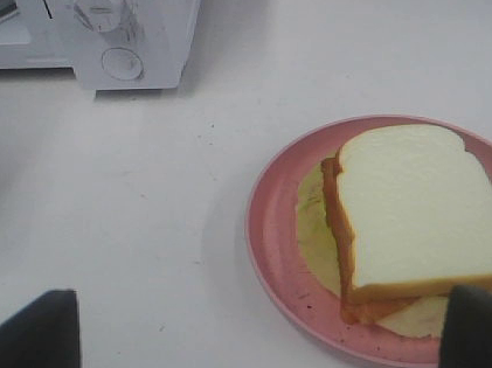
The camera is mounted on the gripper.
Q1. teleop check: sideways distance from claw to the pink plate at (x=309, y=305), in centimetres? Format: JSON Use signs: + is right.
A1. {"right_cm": 3.7}

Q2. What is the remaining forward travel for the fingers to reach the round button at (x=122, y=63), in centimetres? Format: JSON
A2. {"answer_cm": 41.3}

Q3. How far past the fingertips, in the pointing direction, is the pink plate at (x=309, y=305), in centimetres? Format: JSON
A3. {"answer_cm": 23.3}

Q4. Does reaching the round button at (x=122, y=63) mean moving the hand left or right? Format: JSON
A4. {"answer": "left"}

